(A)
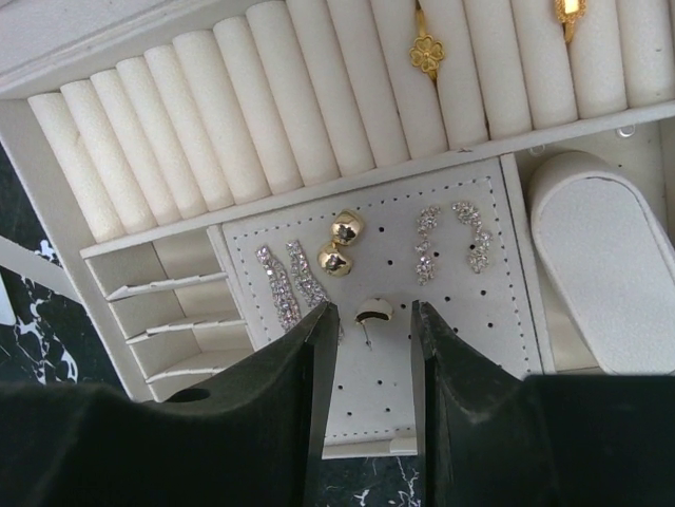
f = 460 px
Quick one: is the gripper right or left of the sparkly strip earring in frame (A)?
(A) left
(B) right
A
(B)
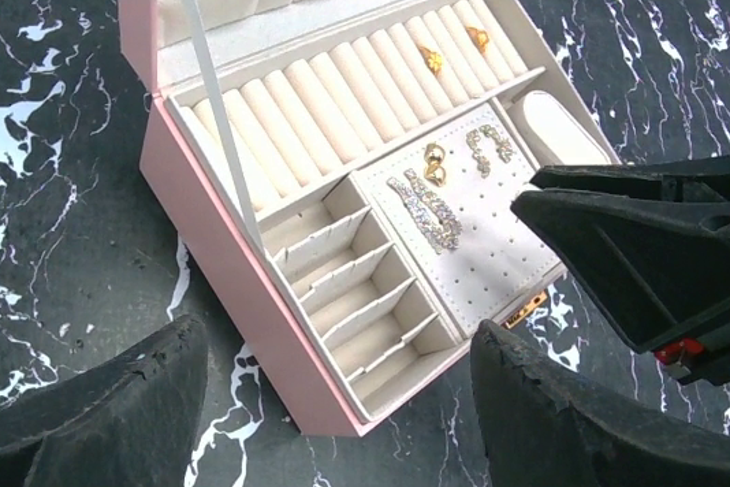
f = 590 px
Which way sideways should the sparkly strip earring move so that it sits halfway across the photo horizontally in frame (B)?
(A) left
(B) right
A
